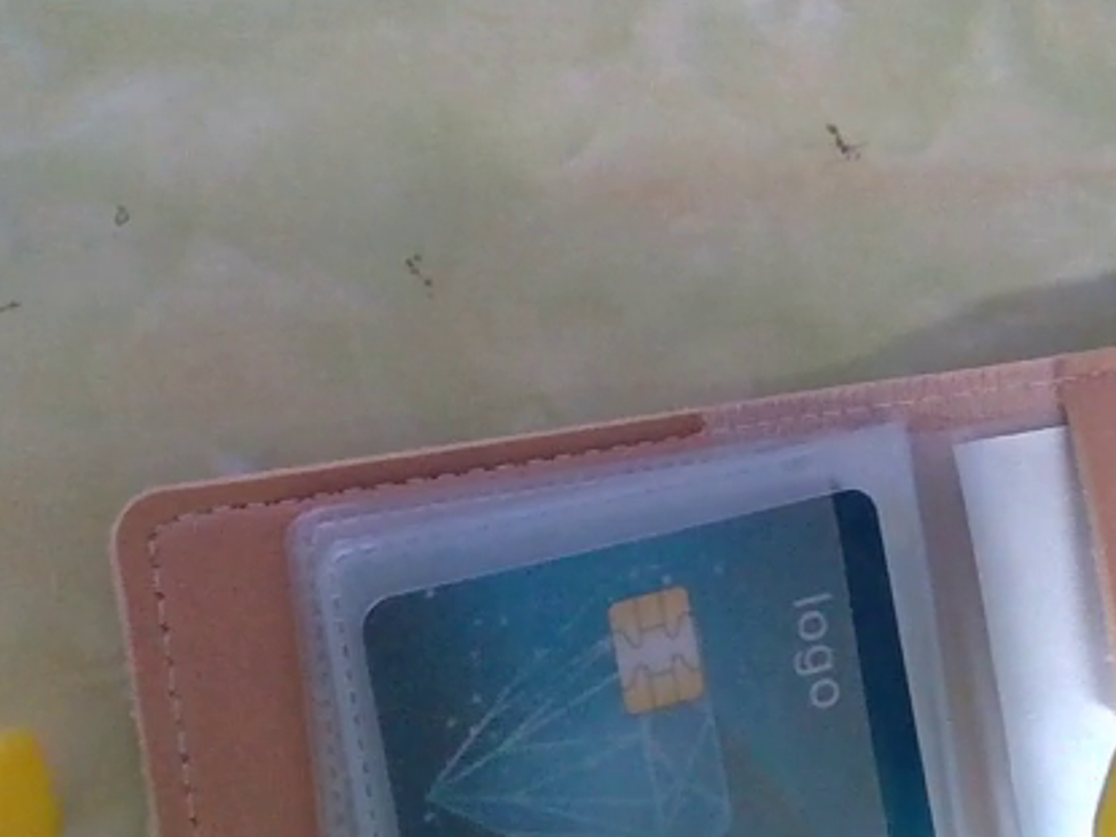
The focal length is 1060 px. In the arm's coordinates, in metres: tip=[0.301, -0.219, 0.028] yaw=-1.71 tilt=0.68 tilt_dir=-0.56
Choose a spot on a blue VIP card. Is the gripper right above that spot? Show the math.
Blue VIP card: at (652, 741)
Spot straight below the gripper: (555, 712)
Gap right in the picture ≈ 0.009 m
Gap up in the picture ≈ -0.003 m
Picture right, in the arm's axes = (cos(yaw), sin(yaw)) = (cos(-1.71), sin(-1.71)) = (-0.139, -0.990)
Picture up, in the arm's axes = (-sin(yaw), cos(yaw)) = (0.990, -0.139)
Move = gap right · picture right + gap up · picture up = 0.009 · (-0.139, -0.990) + (-0.003) · (0.990, -0.139) = (-0.004, -0.008) m
Target = tip + move = (0.301, -0.219) + (-0.004, -0.008) = (0.297, -0.227) m
Length of the move = √((-0.004)² + (-0.008)²) = 0.009 m
Lined up (within 0.02 m)? 0.009 < 0.02, so yes
